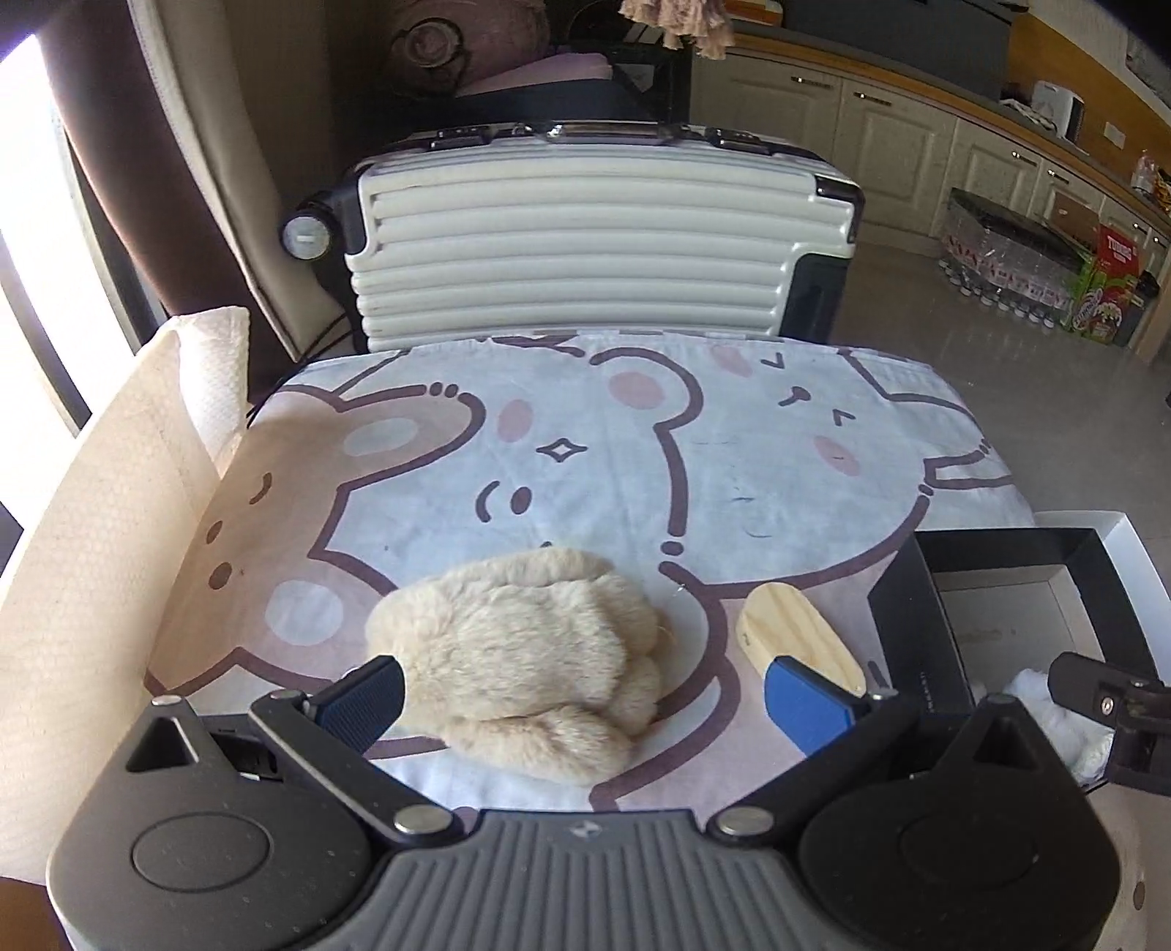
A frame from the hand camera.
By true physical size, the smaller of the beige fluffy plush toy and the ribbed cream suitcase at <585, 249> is the beige fluffy plush toy.
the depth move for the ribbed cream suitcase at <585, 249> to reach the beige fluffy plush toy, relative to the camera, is closer
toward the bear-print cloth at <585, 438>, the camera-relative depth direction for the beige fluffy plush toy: farther
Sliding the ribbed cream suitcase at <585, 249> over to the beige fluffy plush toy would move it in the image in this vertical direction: down.
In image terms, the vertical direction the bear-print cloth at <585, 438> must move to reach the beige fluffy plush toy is down.
